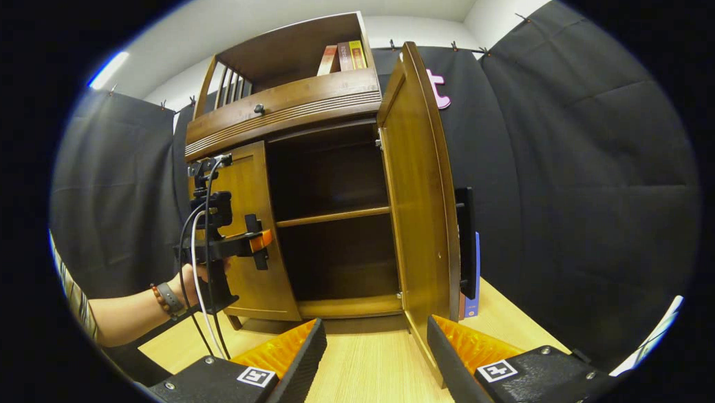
What distance is the pale wood-grain table near x=365, y=378 from the camera at? Answer: About 32.7 cm.
What's the 3D distance the pale wood-grain table near x=365, y=378 to point x=366, y=377? Answer: About 0.3 cm.
From this vantage point, how far off is point x=366, y=377? Answer: About 32.9 cm.
Find the distance between point x=402, y=285 and point x=389, y=245. Answer: About 44.9 cm.
Which of point x=356, y=249 and point x=337, y=116 is the camera farther from? Answer: Point x=356, y=249.
Estimate the real-world distance between point x=513, y=201 and point x=356, y=249. Answer: About 79.3 cm.
Estimate the real-world distance between point x=200, y=152 and point x=337, y=116. Answer: About 40.6 cm.
How much farther from the viewer is point x=389, y=245 than point x=402, y=285? Answer: About 44.8 cm.
